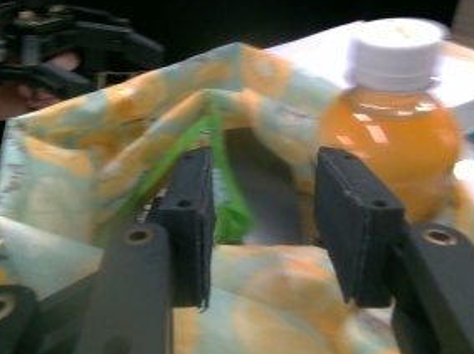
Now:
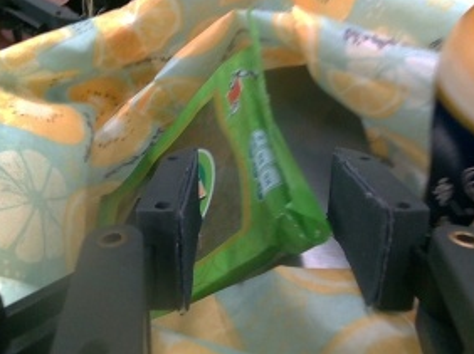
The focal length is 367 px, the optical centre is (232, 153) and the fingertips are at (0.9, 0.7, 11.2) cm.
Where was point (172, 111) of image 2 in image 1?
[156, 157]
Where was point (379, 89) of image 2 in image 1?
[298, 147]
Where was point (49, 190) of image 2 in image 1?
[72, 206]
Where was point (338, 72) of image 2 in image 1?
[273, 134]
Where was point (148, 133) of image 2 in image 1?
[137, 174]
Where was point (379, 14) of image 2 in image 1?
[299, 97]
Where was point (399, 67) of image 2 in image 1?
[310, 133]
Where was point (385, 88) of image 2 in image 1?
[302, 146]
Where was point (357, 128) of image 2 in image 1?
[285, 174]
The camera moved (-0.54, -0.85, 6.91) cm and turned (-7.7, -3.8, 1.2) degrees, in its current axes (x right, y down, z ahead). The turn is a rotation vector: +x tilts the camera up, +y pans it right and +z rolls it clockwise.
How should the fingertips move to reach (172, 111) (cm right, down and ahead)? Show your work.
Match in image 1: (156, 157)
Lens distortion: small
Corrected for the turn = (156, 157) rotated by (7.7, 3.8, -1.2) degrees = (180, 109)
Parallax in x = 180 - 172 = 8 px, too small to triangulate
Estimated depth ≈ 19.5 cm
Right of the camera = (x - centre x) × depth / focal length = (172 - 232) × 19.5 / 367 = -3.2 cm
Down from the camera = (y - centre y) × depth / focal length = (111 - 153) × 19.5 / 367 = -2.2 cm
From the fingertips = (right, down, depth) - fingertips = (-3.2, -2.2, 19.5) - (0.9, 0.7, 11.2) = (-4.1, -2.9, 8.3) cm
Would the fingertips close on that exact spot? no
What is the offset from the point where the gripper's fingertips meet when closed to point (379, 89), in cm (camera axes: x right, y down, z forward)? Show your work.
Match in image 1: (298, 147)
Lens distortion: small
Corrected for the turn = (298, 147) rotated by (7.7, 3.8, -1.2) degrees = (324, 95)
Parallax in x = 324 - 379 = -55 px
Pixels from centre = 324 - 232 = 92 px
Depth = (focal length × move right - pixels from centre × move ahead) / parallax = (367 × (-0.54) - 92 × 6.91) / (-55) = (-198.18 - 635.72) / (-55) = -833.9 / (-55) = 15.2 cm
Right of the camera = (x - centre x) × depth / focal length = (379 - 232) × 15.2 / 367 = 6.1 cm
Down from the camera = (y - centre y) × depth / focal length = (89 - 153) × 15.2 / 367 = -2.7 cm
From the fingertips = (right, down, depth) - fingertips = (6.1, -2.7, 15.2) - (0.9, 0.7, 11.2) = (5.2, -3.4, 4.0) cm
Would the fingertips close on that exact spot? no
